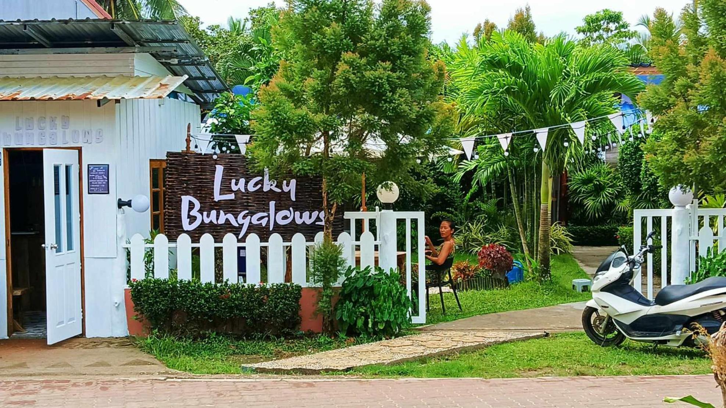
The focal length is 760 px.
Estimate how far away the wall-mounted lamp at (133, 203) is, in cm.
835.9
